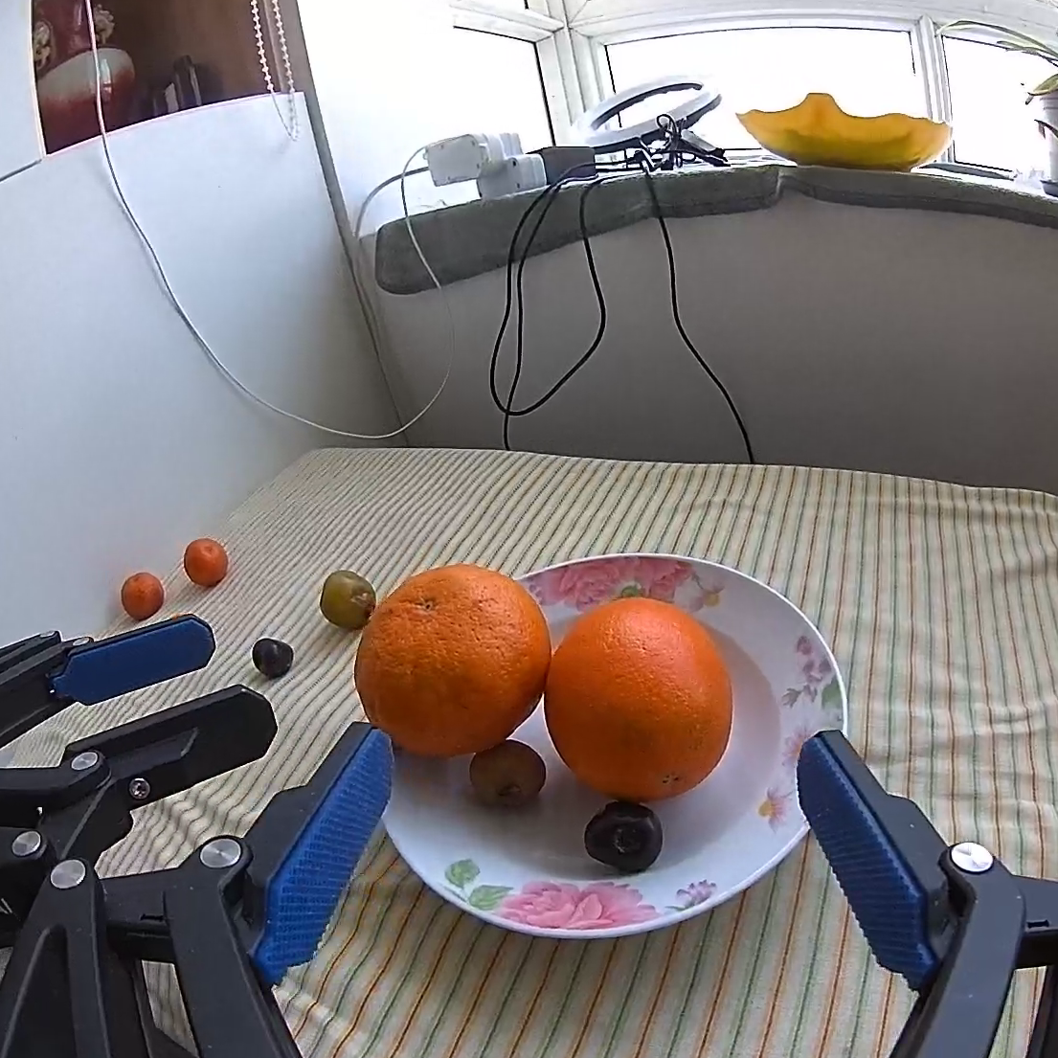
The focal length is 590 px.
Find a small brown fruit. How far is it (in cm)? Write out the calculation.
Pixel: (506, 772)
Endpoints: (469, 774), (546, 774)
Apparent span = 546 - 469 = 77 px
Real span ~ 2.8 cm
Depth = focal length * real span / apparent span = 590 * 2.8 / 77 = 21.5 cm
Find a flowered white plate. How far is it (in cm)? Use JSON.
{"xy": [587, 915], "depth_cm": 15.2}
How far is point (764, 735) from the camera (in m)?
0.21
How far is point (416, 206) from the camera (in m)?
0.55
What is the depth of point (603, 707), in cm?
17.7
